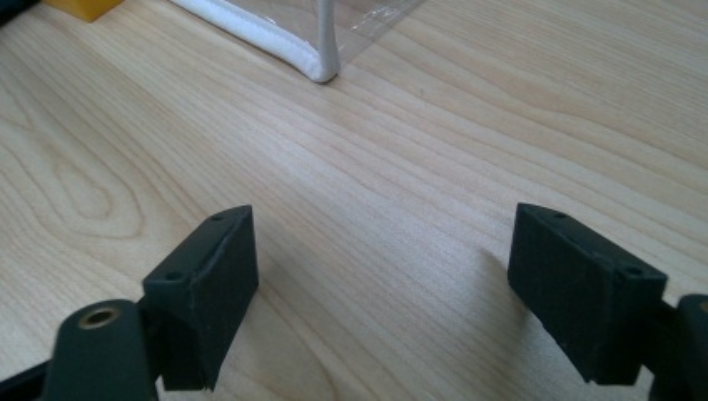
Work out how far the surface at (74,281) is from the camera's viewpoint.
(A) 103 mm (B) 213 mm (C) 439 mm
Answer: A
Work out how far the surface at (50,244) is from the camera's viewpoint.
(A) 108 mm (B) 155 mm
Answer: A
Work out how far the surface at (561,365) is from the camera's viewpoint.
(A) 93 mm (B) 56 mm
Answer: A
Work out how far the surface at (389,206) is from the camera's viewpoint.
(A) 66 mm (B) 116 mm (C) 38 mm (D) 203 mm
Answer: B
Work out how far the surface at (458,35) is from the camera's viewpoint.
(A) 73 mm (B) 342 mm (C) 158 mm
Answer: C
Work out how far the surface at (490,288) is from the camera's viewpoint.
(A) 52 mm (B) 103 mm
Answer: B
